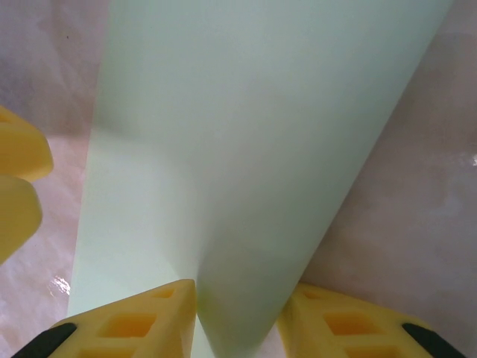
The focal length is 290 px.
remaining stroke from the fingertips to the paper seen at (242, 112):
0.012 m
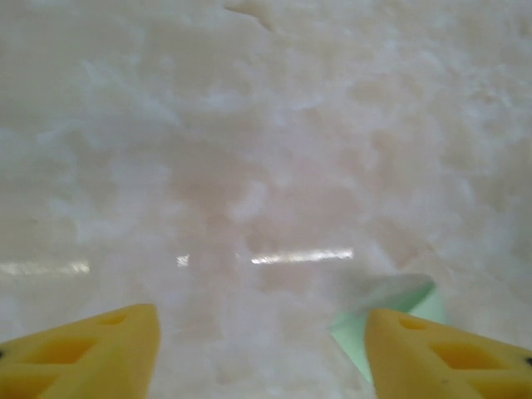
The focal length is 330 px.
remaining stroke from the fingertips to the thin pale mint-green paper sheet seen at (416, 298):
0.090 m
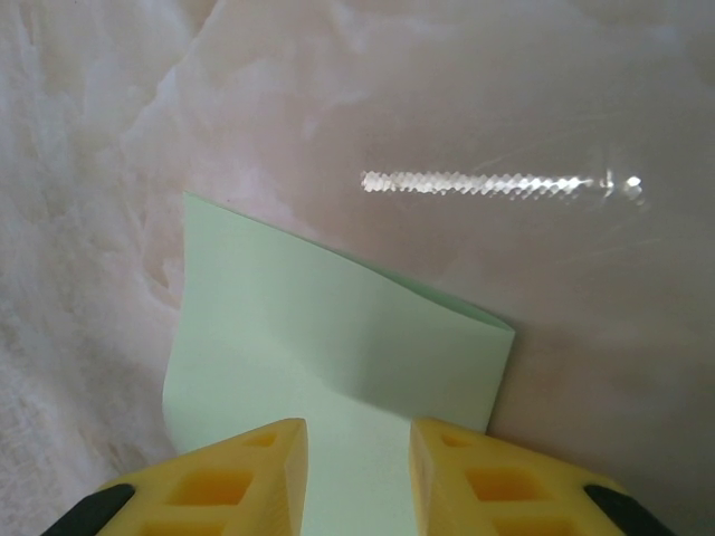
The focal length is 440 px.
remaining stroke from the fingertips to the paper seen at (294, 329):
0.023 m
